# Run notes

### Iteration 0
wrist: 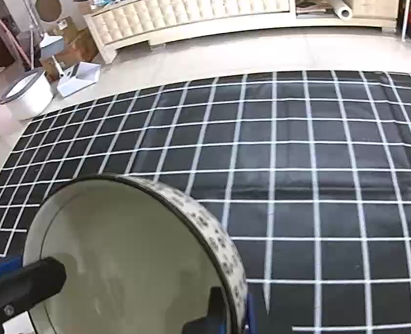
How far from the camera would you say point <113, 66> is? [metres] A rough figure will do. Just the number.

1.62

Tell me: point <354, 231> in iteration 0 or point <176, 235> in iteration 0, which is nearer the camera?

point <176, 235> in iteration 0

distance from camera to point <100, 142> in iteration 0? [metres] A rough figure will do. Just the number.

0.45


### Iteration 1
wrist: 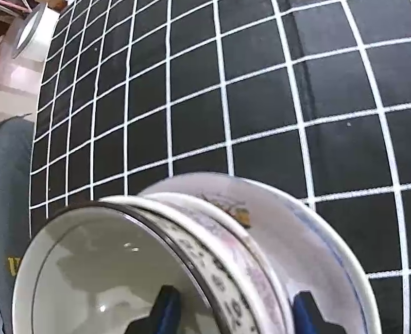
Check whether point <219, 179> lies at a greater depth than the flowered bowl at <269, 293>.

Yes

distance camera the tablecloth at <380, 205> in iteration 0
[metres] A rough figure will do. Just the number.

0.27

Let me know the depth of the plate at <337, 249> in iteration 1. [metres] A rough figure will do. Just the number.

0.13

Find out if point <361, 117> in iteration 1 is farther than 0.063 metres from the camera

Yes

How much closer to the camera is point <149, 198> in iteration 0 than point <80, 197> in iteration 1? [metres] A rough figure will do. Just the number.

0.15

